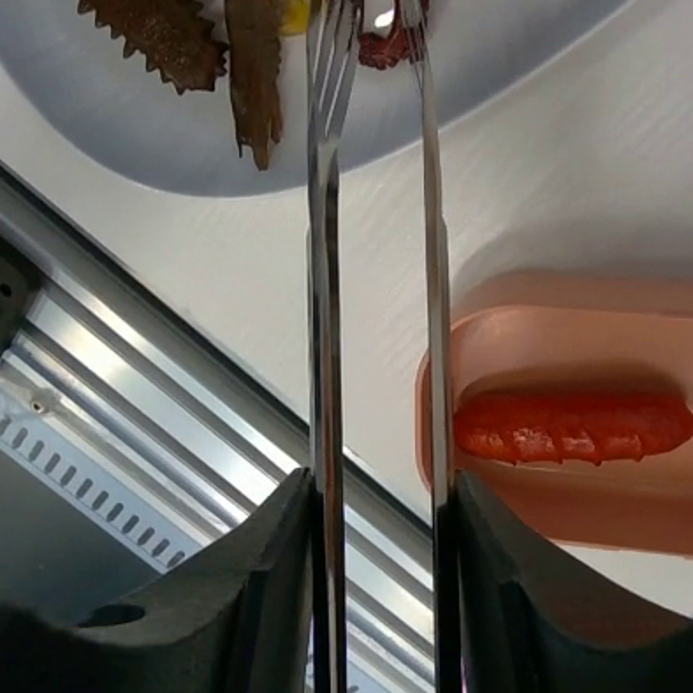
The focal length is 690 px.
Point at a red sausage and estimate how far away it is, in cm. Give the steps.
Pixel: (579, 430)
Edge pixels: (575, 391), (575, 459)
Size in the image = 459 - 391 = 68 px
True size: about 2.7 cm
Depth = focal length * true size / size in the image = 690 * 2.7 / 68 = 27.4 cm
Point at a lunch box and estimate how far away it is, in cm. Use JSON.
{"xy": [648, 291], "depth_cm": 24.7}
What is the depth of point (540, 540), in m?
0.10
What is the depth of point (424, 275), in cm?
28.1
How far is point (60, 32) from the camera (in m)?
0.24
